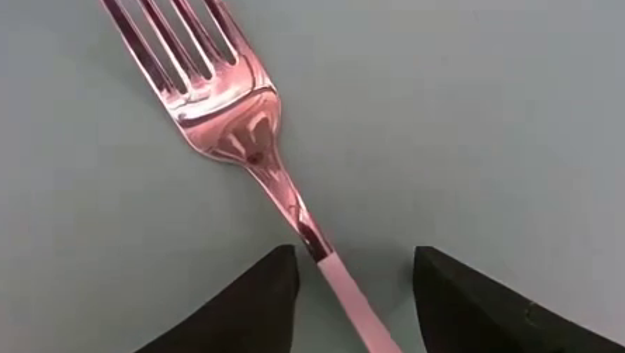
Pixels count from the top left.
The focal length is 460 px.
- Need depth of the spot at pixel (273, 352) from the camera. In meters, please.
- roughly 0.075m
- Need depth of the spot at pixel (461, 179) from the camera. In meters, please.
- roughly 0.103m
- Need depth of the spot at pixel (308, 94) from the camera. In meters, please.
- roughly 0.105m
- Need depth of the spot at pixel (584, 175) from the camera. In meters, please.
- roughly 0.104m
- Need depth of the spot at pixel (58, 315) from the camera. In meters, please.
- roughly 0.095m
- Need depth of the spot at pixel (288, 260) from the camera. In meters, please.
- roughly 0.094m
